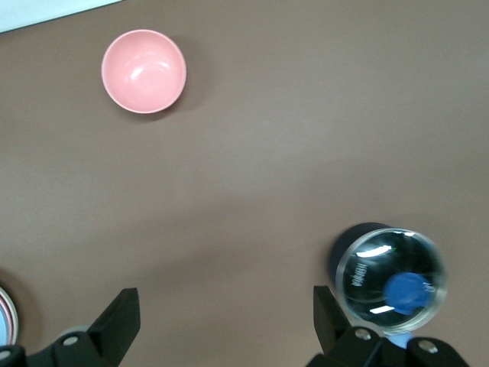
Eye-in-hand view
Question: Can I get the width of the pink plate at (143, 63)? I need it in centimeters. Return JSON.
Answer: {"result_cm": 14}

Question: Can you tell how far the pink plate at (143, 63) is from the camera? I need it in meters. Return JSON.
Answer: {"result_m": 0.53}

